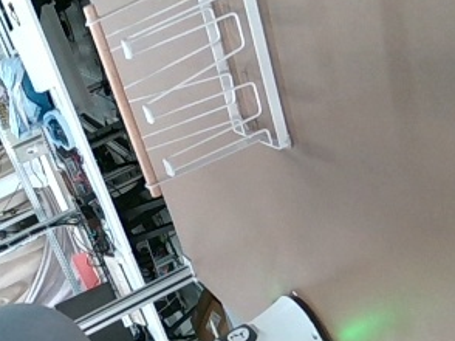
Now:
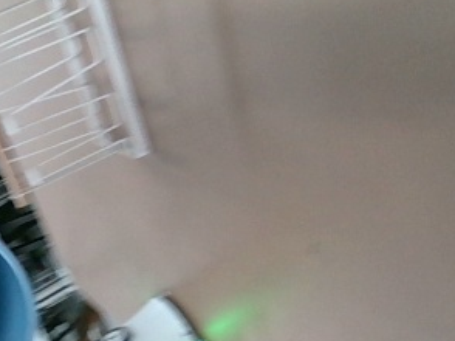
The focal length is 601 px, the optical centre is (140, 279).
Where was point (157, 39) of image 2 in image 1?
[309, 23]
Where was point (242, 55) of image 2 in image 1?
[409, 39]
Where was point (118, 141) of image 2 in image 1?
[258, 132]
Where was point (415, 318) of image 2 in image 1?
out of view
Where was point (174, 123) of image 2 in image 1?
[321, 114]
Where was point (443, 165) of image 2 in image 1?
out of view
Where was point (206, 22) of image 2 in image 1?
[369, 4]
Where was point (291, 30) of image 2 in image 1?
out of view
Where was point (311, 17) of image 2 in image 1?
out of view
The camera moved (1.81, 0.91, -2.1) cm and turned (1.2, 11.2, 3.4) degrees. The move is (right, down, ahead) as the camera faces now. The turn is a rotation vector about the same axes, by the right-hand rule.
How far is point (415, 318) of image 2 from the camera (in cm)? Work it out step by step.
In image 1: out of view, so can't triangulate
Estimated depth ≈ 53.3 cm
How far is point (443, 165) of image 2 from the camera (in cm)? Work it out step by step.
In image 1: out of view, so can't triangulate
Estimated depth ≈ 42.7 cm
